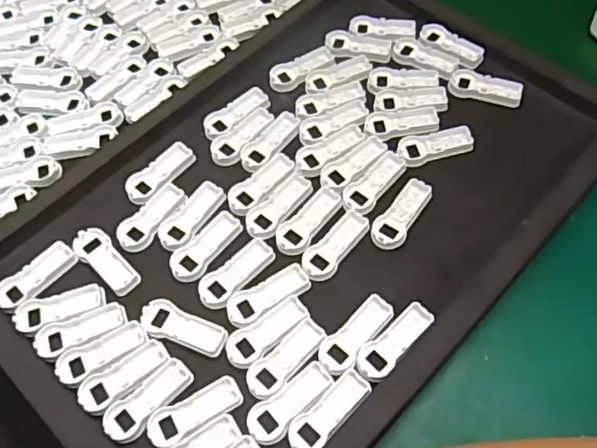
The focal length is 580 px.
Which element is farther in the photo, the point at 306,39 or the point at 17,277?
the point at 306,39

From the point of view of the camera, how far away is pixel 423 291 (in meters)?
0.37

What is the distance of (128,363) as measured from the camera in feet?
1.20

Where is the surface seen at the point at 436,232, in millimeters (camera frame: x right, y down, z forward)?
(95, 6, 394)

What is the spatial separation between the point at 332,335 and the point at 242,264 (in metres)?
0.08

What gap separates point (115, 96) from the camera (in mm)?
474

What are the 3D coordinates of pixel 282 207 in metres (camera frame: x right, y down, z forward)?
(-0.011, -0.012, 0.412)

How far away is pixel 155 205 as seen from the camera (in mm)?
422

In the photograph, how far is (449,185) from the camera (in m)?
0.41

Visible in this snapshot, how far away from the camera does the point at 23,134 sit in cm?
46.3

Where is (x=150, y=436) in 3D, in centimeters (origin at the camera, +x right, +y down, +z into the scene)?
(-8.5, 12.3, 34.2)

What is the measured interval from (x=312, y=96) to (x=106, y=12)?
209 millimetres

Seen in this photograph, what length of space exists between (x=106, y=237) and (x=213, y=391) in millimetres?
136

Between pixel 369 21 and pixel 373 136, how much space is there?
0.387 feet

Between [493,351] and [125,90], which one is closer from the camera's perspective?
[493,351]

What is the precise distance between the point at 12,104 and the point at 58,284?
0.559 feet

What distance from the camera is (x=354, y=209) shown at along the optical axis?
406mm

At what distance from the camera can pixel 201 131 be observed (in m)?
0.45

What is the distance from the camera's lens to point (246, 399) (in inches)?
13.73

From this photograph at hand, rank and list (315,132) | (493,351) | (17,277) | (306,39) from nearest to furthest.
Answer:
(493,351) < (17,277) < (315,132) < (306,39)

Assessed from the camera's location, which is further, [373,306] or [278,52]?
[278,52]

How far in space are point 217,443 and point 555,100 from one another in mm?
343

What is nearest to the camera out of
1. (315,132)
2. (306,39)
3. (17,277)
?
(17,277)
